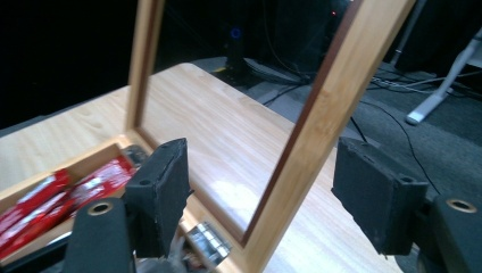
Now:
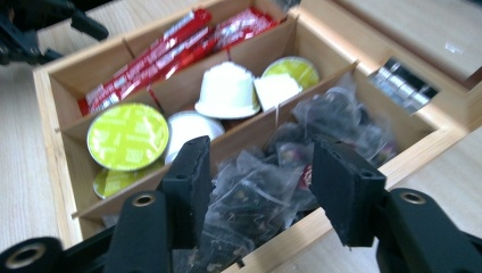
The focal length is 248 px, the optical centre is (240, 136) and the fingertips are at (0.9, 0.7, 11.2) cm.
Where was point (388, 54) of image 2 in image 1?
[201, 213]
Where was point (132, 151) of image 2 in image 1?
out of view
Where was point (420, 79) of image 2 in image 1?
[220, 236]
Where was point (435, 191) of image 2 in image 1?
out of view
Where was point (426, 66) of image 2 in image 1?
[221, 228]
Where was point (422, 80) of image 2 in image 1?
[221, 237]
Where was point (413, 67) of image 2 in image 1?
[215, 228]
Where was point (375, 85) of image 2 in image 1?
[193, 240]
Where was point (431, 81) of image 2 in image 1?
[225, 239]
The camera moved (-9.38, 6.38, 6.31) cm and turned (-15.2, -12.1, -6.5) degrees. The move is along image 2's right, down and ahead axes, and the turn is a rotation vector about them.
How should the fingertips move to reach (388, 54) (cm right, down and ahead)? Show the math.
In image 1: (201, 213)
Lens distortion: small
Corrected for the turn = (201, 213) rotated by (15.2, 12.1, 6.5) degrees = (250, 143)
Disparity in x = 250 - 388 = -138 px
Pixels from centre = 250 - 240 = 10 px
Depth = (focal length * move right - pixels from centre * move ahead) / disparity = (248 * (-9.38) - 10 * 6.31) / (-138) = (-2326.24 - 63.1) / (-138) = -2389.34 / (-138) = 17.3 cm
Right of the camera = (x - centre x) * depth / focal length = (388 - 240) * 17.3 / 248 = 10.3 cm
Down from the camera = (y - centre y) * depth / focal length = (54 - 136) * 17.3 / 248 = -5.7 cm
From the fingertips = (right, down, depth) - fingertips = (10.3, -5.7, 17.3) - (0.9, 0.7, 11.2) = (9.4, -6.4, 6.1) cm
If I closed now, would that point be between the fingertips? no
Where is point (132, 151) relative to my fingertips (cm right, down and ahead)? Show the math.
In image 1: out of view, so can't triangulate
Estimated depth ≈ 16.5 cm
Right of the camera = (x - centre x) * depth / focal length = (132 - 240) * 16.5 / 248 = -7.2 cm
Down from the camera = (y - centre y) * depth / focal length = (151 - 136) * 16.5 / 248 = 1.0 cm
From the fingertips = (right, down, depth) - fingertips = (-7.2, 1.0, 16.5) - (0.9, 0.7, 11.2) = (-8.1, 0.3, 5.3) cm
If I closed now, would that point be between the fingertips? no
